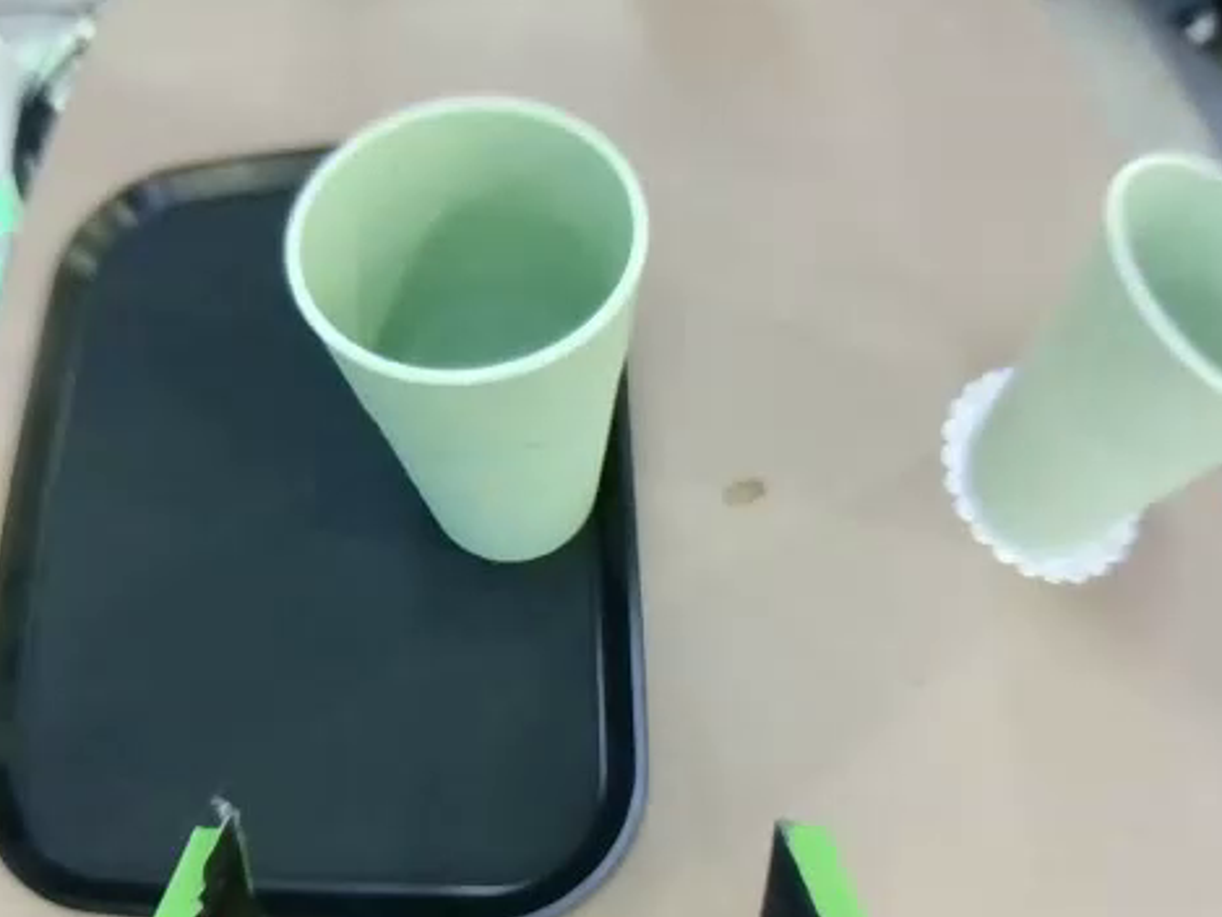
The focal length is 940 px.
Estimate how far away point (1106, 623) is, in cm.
32.5
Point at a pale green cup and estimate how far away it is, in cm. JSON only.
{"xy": [467, 235], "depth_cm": 26.7}
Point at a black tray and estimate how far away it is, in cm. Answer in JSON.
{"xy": [235, 613], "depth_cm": 35.9}
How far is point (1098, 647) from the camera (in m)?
0.323
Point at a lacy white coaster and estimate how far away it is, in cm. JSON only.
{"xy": [1087, 561], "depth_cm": 33.3}
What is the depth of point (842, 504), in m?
0.351
